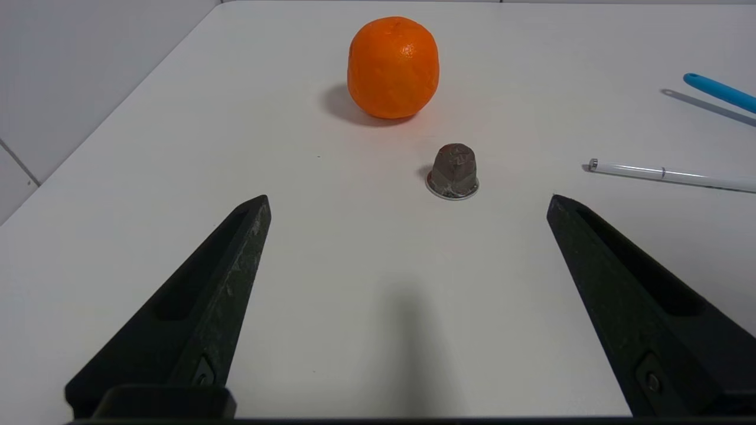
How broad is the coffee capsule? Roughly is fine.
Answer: I'd estimate 4 cm.
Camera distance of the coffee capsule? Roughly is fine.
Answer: It's 27 cm away.
